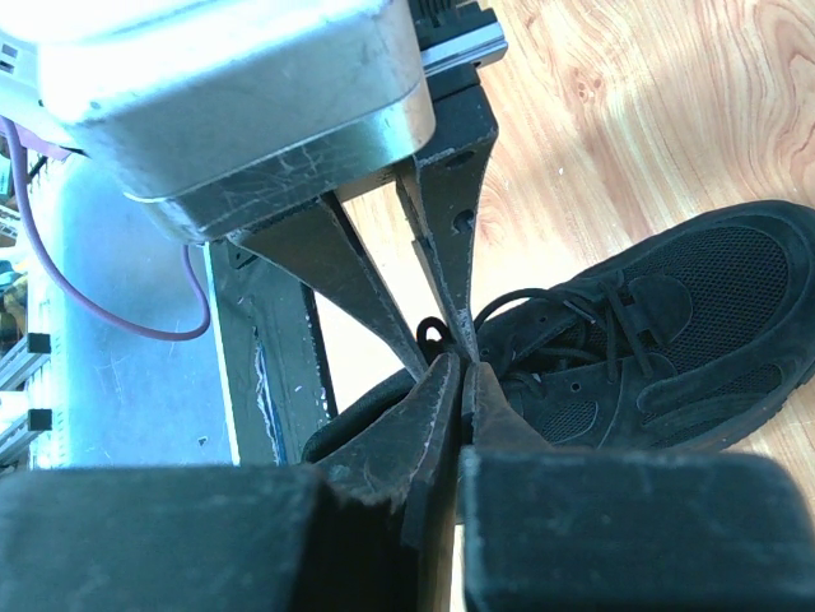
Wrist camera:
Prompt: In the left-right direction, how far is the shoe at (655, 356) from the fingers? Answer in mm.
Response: My estimate is 76 mm right.

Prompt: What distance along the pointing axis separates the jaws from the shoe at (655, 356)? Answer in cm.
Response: I'd say 4.7 cm.

